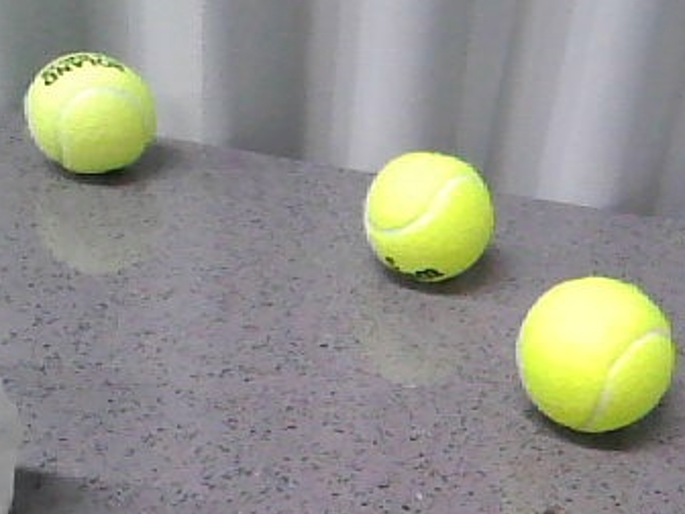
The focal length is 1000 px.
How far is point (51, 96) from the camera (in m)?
0.542
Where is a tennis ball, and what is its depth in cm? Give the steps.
Location: (596, 349)
Edges: (516, 354), (673, 354)
Apparent size = 673 - 516 = 157 px
True size ≈ 6.5 cm
Distance from the camera = focal length × true size / apparent size = 1000 × 6.5 / 157 = 41.4 cm
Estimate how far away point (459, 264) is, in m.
0.516
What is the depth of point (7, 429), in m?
0.324
